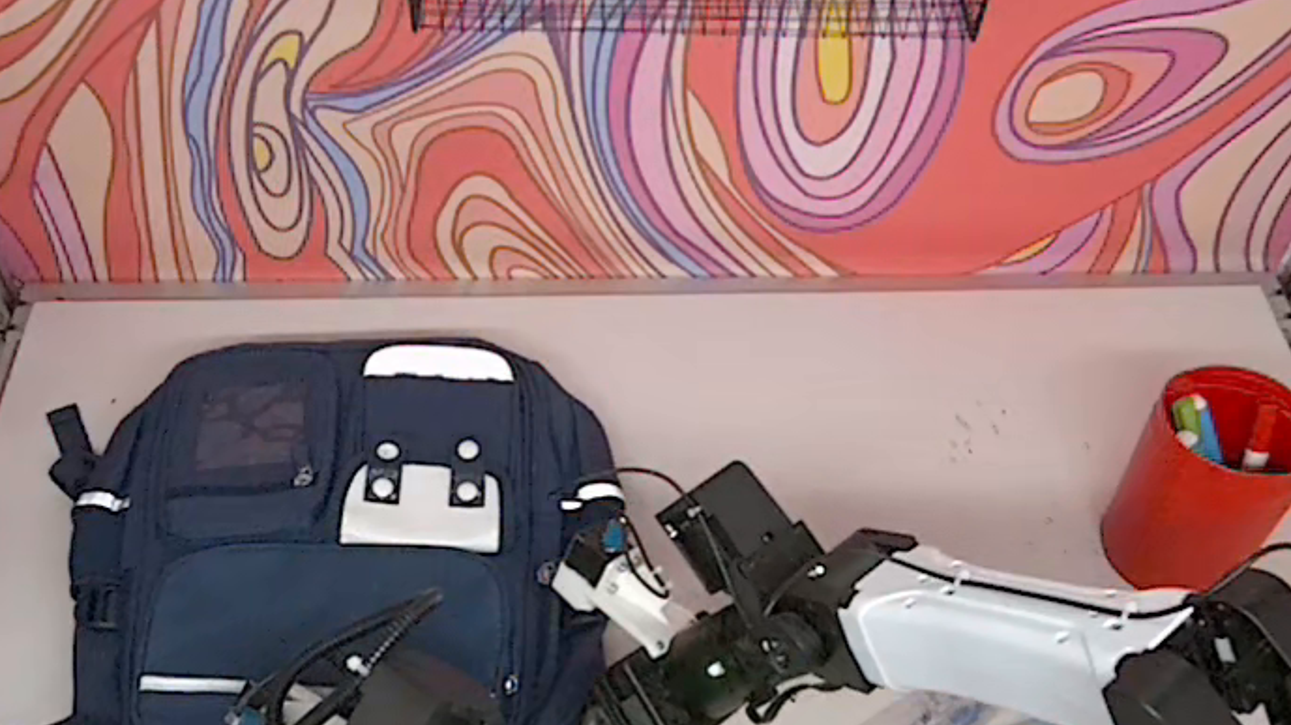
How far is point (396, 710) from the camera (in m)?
0.66
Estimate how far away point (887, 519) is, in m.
1.07
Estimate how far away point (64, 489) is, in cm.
107.0
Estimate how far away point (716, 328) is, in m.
1.28
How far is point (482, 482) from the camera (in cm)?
98.8
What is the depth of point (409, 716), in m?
0.65
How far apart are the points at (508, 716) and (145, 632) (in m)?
0.25
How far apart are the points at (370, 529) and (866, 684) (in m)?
0.39
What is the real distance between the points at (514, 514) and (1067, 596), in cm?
44.9
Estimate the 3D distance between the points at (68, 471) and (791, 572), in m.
0.60
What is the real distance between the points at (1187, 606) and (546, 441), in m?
0.56
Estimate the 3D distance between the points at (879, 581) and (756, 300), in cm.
61.5
